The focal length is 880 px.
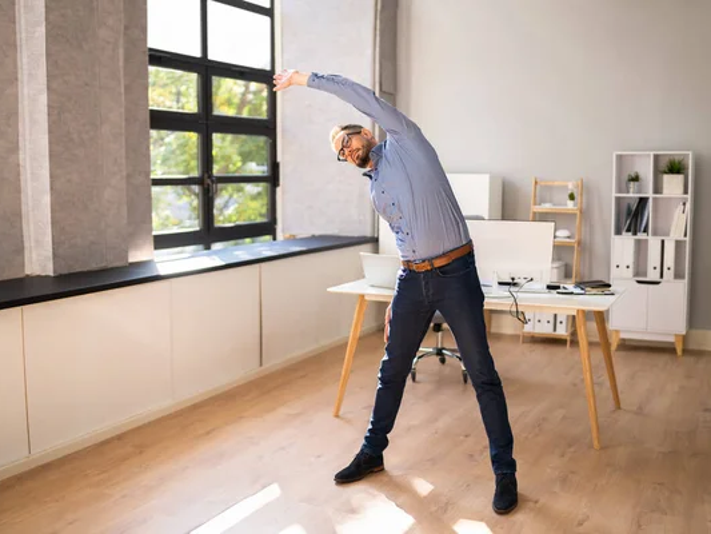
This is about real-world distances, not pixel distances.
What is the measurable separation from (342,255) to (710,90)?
319 centimetres

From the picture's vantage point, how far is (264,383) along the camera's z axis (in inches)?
232

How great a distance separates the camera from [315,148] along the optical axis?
7.66 metres

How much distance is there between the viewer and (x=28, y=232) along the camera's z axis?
4885 mm

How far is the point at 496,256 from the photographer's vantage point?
15.9ft

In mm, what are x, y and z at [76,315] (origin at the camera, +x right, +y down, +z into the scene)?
(-1405, 245, 4464)

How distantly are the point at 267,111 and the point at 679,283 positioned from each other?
368 centimetres

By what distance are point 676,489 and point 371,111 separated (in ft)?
7.16

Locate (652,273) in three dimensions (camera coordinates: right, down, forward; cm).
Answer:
(236, 5, 694)

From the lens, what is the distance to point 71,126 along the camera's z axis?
16.1ft

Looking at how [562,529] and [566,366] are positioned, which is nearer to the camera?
[562,529]

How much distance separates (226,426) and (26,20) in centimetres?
245

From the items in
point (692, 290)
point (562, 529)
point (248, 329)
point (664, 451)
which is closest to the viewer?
point (562, 529)

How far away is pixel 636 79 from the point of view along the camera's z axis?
23.4ft

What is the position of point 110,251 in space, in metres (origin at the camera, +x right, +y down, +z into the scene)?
(-1.45, -0.09, 5.22)

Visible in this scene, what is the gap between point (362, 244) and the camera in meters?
7.51

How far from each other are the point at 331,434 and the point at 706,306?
3745 millimetres

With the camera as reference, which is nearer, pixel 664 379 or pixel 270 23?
pixel 664 379

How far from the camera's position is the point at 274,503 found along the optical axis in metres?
3.81

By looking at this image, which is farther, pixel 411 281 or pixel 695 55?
pixel 695 55

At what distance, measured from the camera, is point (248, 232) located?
7355mm

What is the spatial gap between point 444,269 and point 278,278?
260 cm

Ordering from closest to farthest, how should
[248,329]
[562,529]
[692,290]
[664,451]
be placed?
[562,529]
[664,451]
[248,329]
[692,290]
